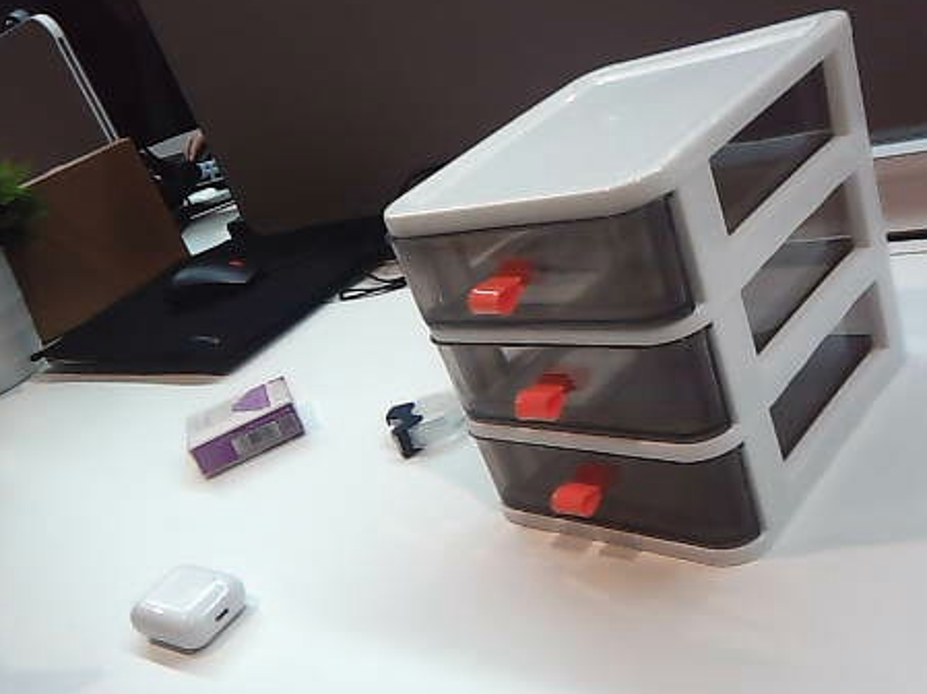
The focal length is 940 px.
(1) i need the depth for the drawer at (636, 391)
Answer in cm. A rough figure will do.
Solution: about 35cm
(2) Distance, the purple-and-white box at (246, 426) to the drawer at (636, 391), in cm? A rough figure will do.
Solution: about 33cm
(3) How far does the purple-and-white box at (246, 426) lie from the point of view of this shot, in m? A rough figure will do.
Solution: about 0.62m
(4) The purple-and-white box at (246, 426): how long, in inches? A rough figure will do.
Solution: about 3in
